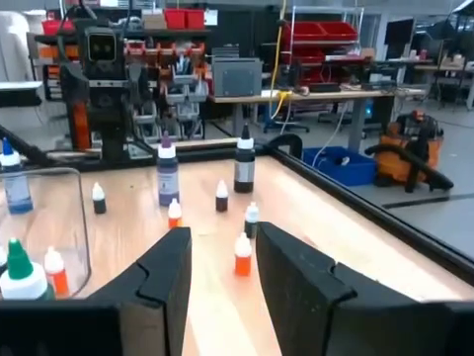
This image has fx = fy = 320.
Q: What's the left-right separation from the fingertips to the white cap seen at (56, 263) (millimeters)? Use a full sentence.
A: Seen from the wrist camera, the white cap seen at (56, 263) is offset from the fingertips by 157 mm to the left.
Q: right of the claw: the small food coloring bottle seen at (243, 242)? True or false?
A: true
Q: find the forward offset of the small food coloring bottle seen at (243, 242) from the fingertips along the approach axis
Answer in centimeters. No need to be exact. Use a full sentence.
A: The approach-axis offset between the TCP and the small food coloring bottle seen at (243, 242) is 21 cm.
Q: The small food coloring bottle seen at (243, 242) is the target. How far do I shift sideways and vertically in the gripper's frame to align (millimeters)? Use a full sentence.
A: The sideways and vertical offset from the gripper's axis to the small food coloring bottle seen at (243, 242) is 44 mm to the right and 134 mm down.
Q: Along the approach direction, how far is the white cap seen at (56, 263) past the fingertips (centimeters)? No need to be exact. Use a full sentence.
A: For the fingertips to be even with the white cap seen at (56, 263), the arm must advance 19 cm.
